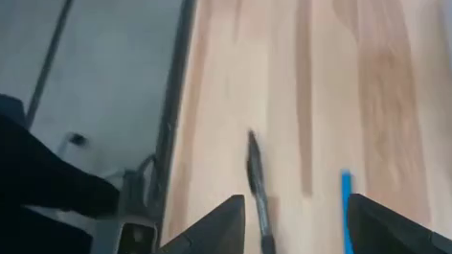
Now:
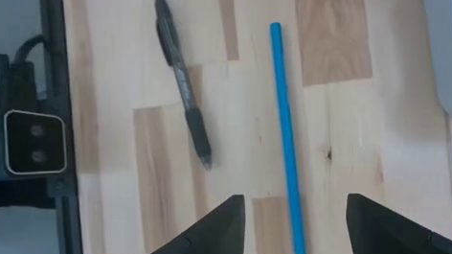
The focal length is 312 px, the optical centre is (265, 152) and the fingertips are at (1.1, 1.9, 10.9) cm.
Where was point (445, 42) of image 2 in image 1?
out of view
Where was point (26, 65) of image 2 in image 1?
[141, 177]
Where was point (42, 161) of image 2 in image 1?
out of view
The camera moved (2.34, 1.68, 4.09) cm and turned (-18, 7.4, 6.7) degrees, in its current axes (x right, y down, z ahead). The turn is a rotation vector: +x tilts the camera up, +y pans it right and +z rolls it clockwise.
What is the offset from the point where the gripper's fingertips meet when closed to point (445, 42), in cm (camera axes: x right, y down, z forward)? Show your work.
Same point in image 1: out of view, so can't triangulate
Depth ≈ 18.2 cm
Right of the camera = (x − centre x) × depth / focal length = (445 − 265) × 18.2 / 312 = 10.5 cm
Down from the camera = (y − centre y) × depth / focal length = (42 − 152) × 18.2 / 312 = -6.4 cm
From the fingertips = (right, down, depth) − fingertips = (10.5, -6.4, 18.2) − (1.1, 1.9, 10.9) = (9.4, -8.3, 7.3) cm
Between the fingers? no
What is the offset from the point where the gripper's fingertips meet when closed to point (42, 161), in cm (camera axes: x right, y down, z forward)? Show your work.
Same point in image 1: out of view, so can't triangulate
Depth ≈ 21.7 cm
Right of the camera ≈ -15.7 cm
Down from the camera ≈ 0.7 cm
From the fingertips = (right, down, depth) − fingertips = (-15.7, 0.7, 21.7) − (1.1, 1.9, 10.9) = (-16.8, -1.2, 10.8) cm
Between the fingers? no
